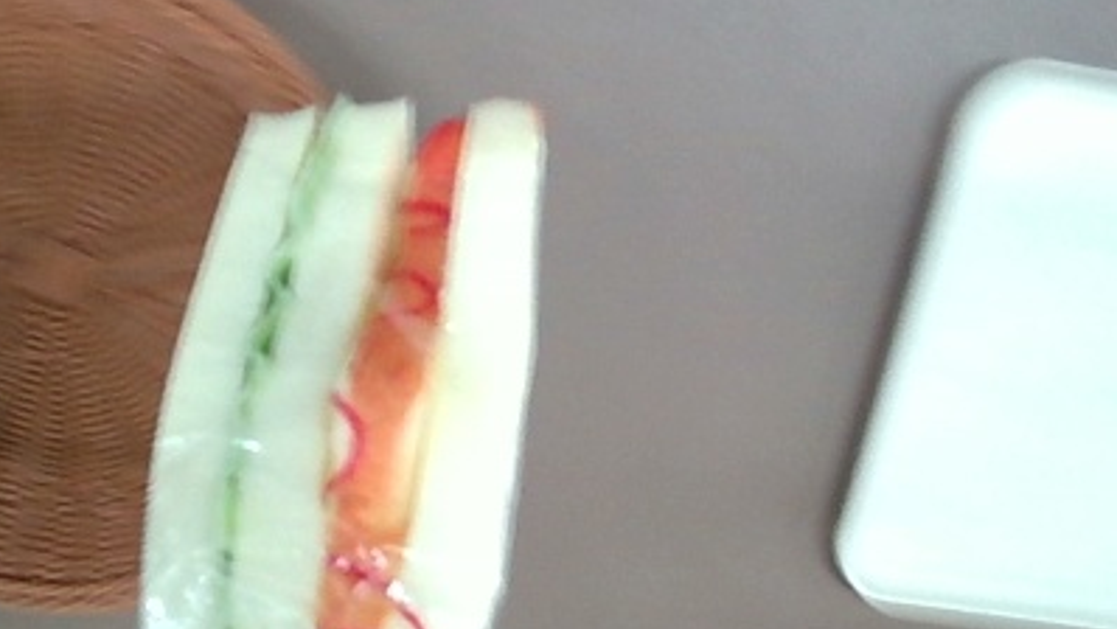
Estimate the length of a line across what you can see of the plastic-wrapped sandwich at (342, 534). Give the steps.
Real size ≈ 4.5 cm
Edge pixels: (149, 510), (506, 555)
Size in the image = √((506 − 149)² + (555 − 510)²) = 360 px
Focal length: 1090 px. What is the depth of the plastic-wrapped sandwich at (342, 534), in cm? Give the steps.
Distance from the camera = focal length × real size ÷ size in the image = 1090 × 4.5 ÷ 360 = 13.6 cm
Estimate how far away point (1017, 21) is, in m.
0.471
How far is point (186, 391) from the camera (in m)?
0.144
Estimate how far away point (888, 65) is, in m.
0.477
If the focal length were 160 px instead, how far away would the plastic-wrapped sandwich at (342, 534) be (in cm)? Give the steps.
Distance from the camera = focal length × real size ÷ size in the image = 160 × 4.5 ÷ 360 = 2.0 cm
